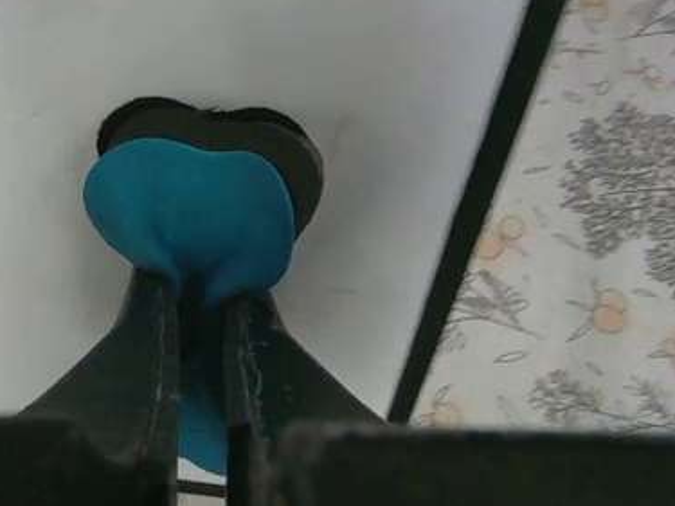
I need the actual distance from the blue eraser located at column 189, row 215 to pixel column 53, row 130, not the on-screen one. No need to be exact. About 3 centimetres.
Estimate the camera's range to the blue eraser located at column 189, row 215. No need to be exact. About 12 centimetres.
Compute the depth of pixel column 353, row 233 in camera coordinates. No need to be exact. About 14 centimetres.
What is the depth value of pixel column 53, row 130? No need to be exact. About 13 centimetres.
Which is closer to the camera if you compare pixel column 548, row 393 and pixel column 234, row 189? Pixel column 234, row 189.
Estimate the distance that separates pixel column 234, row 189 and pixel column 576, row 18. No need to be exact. About 22 centimetres.
